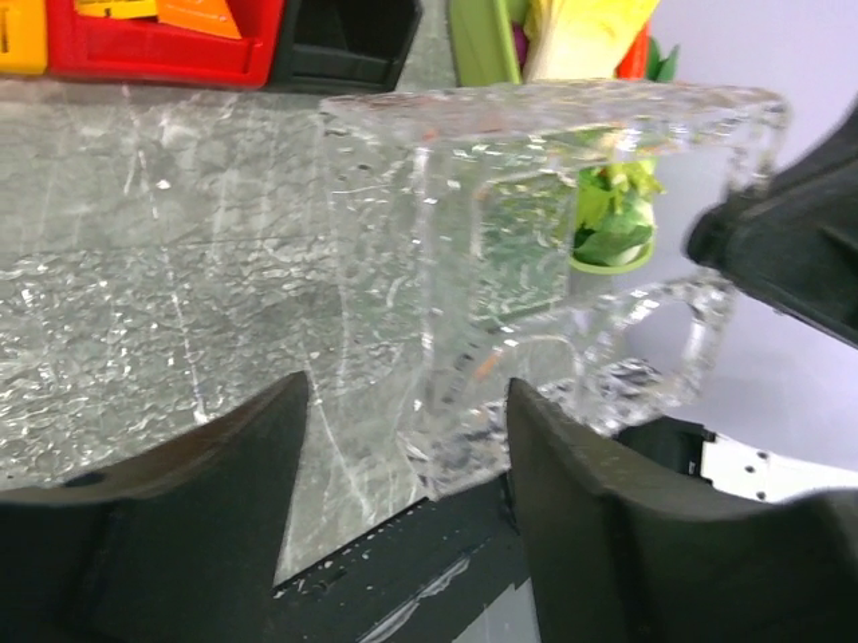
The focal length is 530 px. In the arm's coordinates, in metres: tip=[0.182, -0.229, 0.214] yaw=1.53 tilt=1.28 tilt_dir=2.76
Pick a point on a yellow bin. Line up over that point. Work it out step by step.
Yellow bin: at (22, 59)
Spot straight below the gripper: (142, 417)
Gap right in the image ≈ -0.084 m
Gap up in the image ≈ 0.155 m
Image right, in the arm's axes = (cos(yaw), sin(yaw)) = (cos(1.53), sin(1.53)) = (0.041, 0.999)
Image up, in the arm's axes = (-sin(yaw), cos(yaw)) = (-0.999, 0.041)
Move = gap right · image right + gap up · image up = -0.084 · (0.041, 0.999) + 0.155 · (-0.999, 0.041) = (-0.158, -0.078) m
New position = tip + move = (0.182, -0.229) + (-0.158, -0.078) = (0.024, -0.307) m
Length of the move = √((-0.158)² + (-0.078)²) = 0.176 m
Already lined up (within 0.02 m)? 0.176 ≥ 0.02, so no
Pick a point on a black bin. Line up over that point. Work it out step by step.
Black bin: at (353, 34)
Spot straight below the gripper: (142, 417)
Gap right in the image ≈ 0.108 m
Gap up in the image ≈ 0.311 m
Image right, in the arm's axes = (cos(yaw), sin(yaw)) = (cos(1.53), sin(1.53)) = (0.041, 0.999)
Image up, in the arm's axes = (-sin(yaw), cos(yaw)) = (-0.999, 0.041)
Move = gap right · image right + gap up · image up = 0.108 · (0.041, 0.999) + 0.311 · (-0.999, 0.041) = (-0.306, 0.121) m
New position = tip + move = (0.182, -0.229) + (-0.306, 0.121) = (-0.124, -0.108) m
Length of the move = √((-0.306)² + 0.121²) = 0.329 m
Already lined up (within 0.02 m)? 0.329 ≥ 0.02, so no
